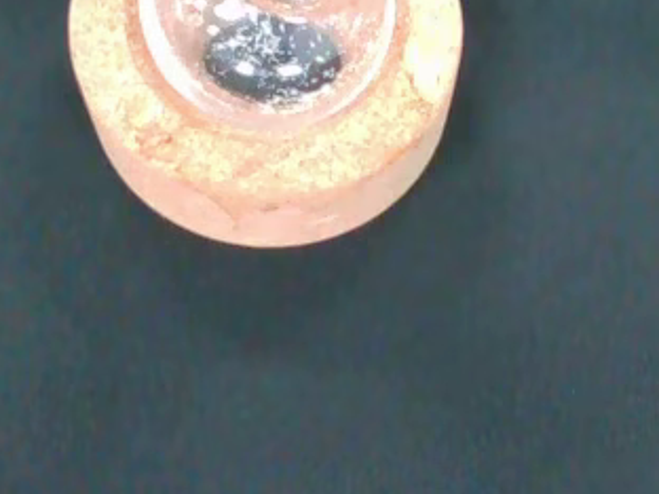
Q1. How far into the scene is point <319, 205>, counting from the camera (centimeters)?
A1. about 25.6 centimeters

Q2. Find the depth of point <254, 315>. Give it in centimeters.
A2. about 27.0 centimeters

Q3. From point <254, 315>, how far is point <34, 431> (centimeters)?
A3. about 4.7 centimeters

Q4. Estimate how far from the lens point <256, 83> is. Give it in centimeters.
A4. about 25.0 centimeters

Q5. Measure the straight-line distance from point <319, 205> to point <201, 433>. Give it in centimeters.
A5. about 5.1 centimeters

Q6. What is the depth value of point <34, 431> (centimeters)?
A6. about 26.1 centimeters

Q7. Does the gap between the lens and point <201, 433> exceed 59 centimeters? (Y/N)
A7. N

